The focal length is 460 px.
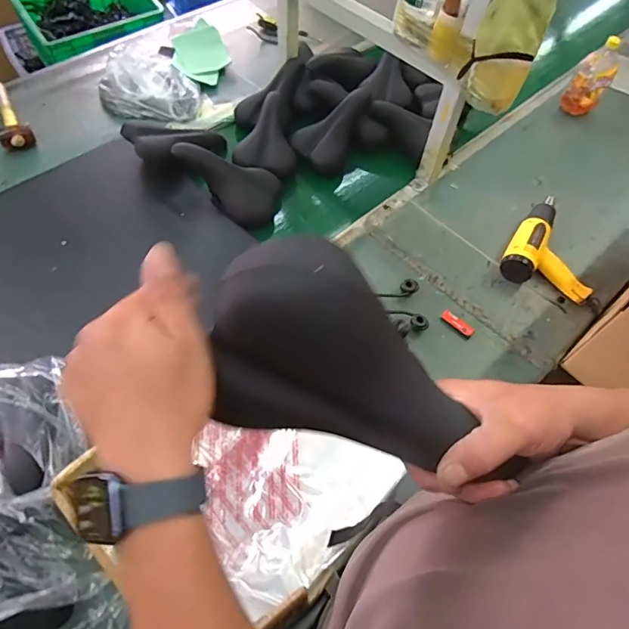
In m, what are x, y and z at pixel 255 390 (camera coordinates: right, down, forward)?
(-0.040, 0.052, 0.316)

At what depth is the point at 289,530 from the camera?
2.307ft

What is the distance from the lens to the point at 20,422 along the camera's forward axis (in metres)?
0.660

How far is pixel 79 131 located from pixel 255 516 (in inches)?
45.00

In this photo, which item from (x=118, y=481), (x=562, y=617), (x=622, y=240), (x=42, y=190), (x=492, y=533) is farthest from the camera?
(x=622, y=240)

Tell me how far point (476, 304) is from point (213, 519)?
68.3 cm

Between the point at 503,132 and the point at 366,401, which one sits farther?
the point at 503,132

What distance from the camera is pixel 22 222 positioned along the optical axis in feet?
3.178

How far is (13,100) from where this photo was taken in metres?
1.334

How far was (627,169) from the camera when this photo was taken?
1267 mm

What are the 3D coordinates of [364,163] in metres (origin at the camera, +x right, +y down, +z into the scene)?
(0.139, -0.422, 1.299)

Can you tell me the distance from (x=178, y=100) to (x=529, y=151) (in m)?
0.971

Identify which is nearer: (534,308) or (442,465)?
(442,465)

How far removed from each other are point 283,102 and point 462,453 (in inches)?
44.37

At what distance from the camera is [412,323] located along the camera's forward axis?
0.959m

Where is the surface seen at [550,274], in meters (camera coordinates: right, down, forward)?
(0.520, -0.087, 1.022)

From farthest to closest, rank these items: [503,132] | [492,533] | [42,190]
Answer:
1. [503,132]
2. [42,190]
3. [492,533]

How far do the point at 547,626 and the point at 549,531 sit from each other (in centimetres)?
6.0

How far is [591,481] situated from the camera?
269mm

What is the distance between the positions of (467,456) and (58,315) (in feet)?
3.062

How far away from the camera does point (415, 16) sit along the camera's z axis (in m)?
0.952

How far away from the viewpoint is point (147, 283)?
0.961ft

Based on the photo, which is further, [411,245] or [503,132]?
[503,132]
